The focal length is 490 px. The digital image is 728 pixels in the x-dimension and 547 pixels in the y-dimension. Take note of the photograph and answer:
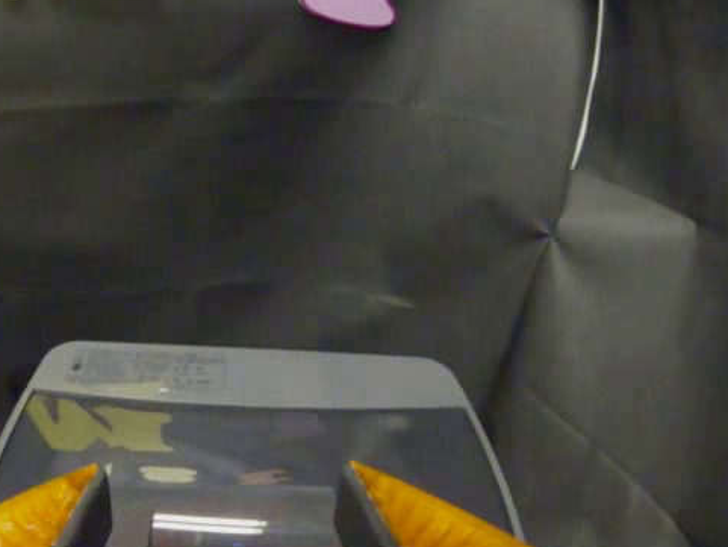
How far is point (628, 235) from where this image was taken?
0.617 metres

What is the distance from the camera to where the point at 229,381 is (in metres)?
0.366

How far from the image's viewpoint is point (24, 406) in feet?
0.954

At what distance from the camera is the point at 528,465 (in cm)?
73.6

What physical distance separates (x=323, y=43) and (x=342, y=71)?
5.8 centimetres

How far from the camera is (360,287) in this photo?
872mm

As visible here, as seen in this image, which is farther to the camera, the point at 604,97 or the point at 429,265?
the point at 429,265

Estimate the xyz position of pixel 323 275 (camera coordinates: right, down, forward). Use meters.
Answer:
(-0.071, 0.003, 0.859)

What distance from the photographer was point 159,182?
657 millimetres

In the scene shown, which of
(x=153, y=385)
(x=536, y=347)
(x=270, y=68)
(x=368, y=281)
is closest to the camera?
(x=153, y=385)

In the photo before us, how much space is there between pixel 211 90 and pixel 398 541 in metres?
0.653

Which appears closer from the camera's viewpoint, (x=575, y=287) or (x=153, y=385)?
(x=153, y=385)

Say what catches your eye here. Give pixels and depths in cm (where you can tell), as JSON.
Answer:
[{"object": "grey top-loading washing machine", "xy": [221, 378], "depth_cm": 36.7}, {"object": "dark glossy glass lid", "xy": [229, 491]}]

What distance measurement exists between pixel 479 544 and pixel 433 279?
74.2 cm

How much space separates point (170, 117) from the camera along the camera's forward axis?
60.3 cm

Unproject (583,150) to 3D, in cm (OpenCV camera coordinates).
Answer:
(34.9, -20.9, 67.1)

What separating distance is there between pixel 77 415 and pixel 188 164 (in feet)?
1.549

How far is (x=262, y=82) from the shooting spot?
0.623m
